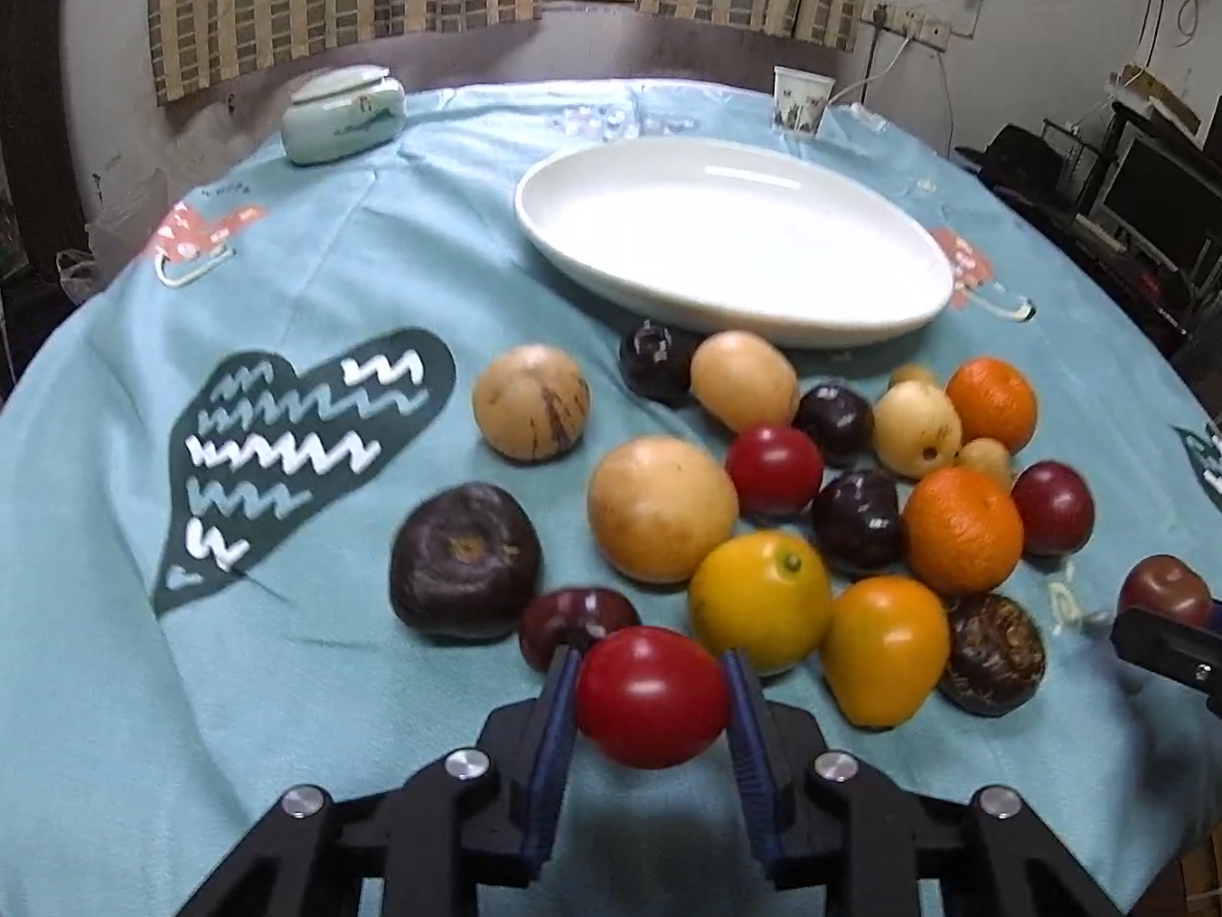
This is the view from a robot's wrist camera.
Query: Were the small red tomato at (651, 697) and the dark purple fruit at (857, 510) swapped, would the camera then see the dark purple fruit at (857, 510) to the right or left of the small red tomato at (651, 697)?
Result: Left
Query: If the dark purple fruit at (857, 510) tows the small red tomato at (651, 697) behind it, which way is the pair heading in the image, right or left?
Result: Right
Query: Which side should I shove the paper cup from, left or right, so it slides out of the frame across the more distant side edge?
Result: Right
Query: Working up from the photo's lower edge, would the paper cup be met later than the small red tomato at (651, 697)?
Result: Yes
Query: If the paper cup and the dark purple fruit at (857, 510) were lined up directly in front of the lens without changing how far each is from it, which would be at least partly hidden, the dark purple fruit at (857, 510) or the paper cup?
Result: The paper cup
